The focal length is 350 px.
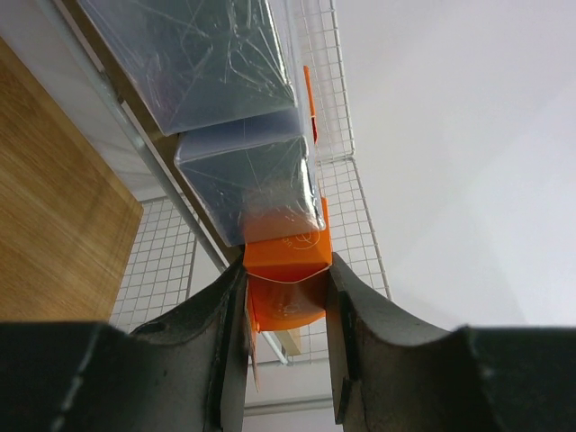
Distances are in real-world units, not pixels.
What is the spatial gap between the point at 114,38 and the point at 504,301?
0.725m

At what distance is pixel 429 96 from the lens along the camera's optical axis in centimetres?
32.1

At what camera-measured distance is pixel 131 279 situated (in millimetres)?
317

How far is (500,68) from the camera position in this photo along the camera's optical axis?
304 mm

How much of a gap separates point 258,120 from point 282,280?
0.056 m

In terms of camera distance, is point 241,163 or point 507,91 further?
point 507,91

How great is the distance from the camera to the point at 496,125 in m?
0.350

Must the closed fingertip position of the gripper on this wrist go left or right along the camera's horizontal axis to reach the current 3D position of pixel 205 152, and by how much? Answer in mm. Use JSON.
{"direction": "left", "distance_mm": 22}

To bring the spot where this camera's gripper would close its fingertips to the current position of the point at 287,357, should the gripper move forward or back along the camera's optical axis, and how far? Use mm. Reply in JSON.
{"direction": "forward", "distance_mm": 85}

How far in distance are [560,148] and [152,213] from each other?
44.1 cm

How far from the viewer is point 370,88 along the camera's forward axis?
1.025 ft

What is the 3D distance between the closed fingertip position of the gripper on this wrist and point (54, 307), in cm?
19.0

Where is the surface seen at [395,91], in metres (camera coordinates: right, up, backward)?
(0.092, 0.113, -0.316)

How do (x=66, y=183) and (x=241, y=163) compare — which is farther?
(x=66, y=183)

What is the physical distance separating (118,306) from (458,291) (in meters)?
0.527

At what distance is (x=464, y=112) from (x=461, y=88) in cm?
2.7

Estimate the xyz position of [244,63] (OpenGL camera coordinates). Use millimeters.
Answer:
(-11, 36, -81)

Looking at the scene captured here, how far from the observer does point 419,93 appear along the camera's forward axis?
318mm

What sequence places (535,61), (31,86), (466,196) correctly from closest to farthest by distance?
(31,86)
(535,61)
(466,196)

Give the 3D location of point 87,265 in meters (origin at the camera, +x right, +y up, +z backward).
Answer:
(-0.163, -0.039, -0.278)

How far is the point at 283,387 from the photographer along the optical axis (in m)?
0.905

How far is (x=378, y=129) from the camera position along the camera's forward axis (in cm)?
34.5

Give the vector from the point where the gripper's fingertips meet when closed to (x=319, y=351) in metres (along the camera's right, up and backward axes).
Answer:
(0.019, -0.073, -0.092)

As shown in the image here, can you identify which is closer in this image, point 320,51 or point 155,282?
point 320,51

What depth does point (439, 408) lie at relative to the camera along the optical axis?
4.3 centimetres

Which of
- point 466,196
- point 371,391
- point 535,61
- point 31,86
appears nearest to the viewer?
point 371,391

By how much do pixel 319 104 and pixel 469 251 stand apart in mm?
340
